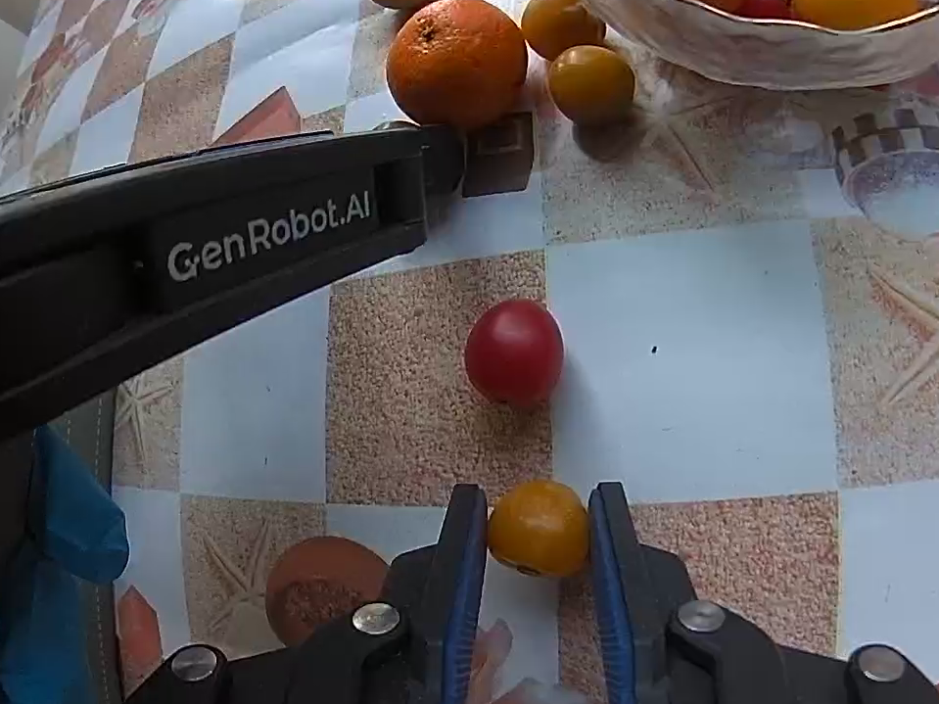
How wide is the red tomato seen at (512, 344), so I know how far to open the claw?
0.8 inches
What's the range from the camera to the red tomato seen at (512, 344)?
The camera is 5.1 inches from the red tomato seen at (512, 344).
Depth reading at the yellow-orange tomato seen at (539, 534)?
Looks like 4.6 inches.
